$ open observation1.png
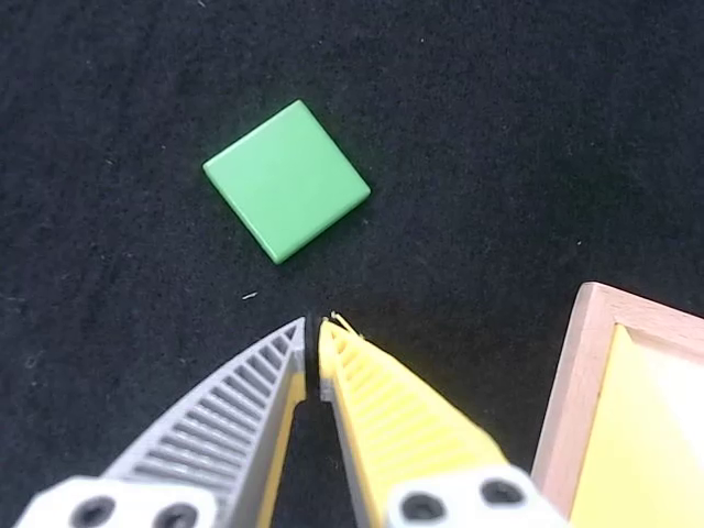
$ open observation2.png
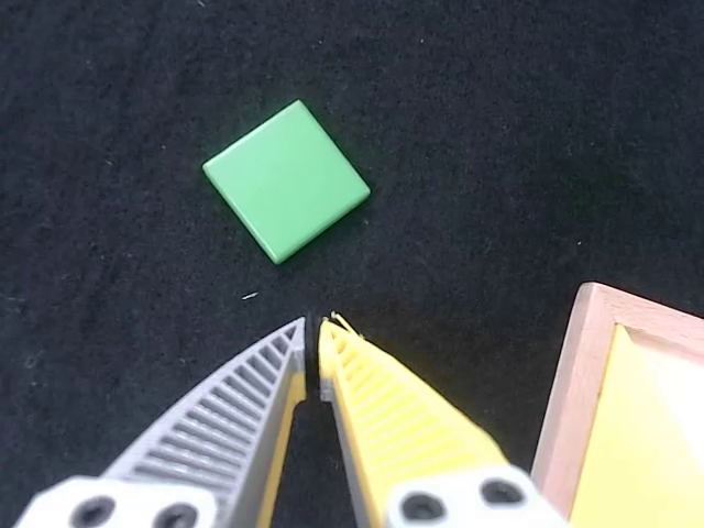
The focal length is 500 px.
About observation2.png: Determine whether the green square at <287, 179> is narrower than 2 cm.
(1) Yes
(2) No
(2)
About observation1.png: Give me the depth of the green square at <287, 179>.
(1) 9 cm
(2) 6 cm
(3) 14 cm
(3)
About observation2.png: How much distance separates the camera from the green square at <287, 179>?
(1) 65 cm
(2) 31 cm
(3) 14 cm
(3)
